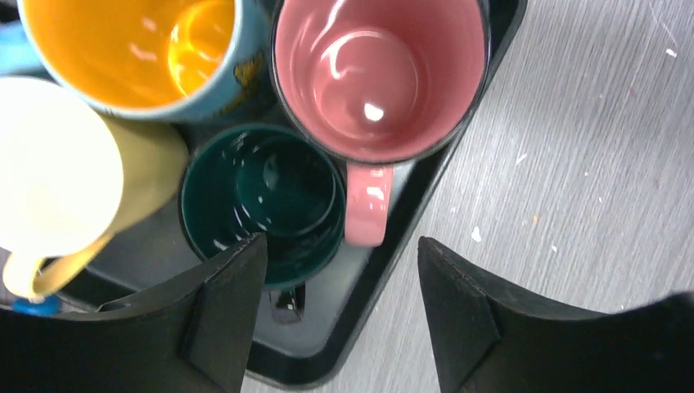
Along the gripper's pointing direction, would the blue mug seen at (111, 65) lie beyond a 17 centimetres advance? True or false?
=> False
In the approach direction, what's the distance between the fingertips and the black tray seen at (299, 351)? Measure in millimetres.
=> 7
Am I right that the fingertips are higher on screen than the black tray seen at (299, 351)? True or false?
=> True
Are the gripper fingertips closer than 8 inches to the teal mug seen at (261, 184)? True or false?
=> True
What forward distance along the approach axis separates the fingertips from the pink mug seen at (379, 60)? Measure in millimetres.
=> 69
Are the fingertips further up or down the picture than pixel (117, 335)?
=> Up
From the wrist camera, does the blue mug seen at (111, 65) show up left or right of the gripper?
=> left
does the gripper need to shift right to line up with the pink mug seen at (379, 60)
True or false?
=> True
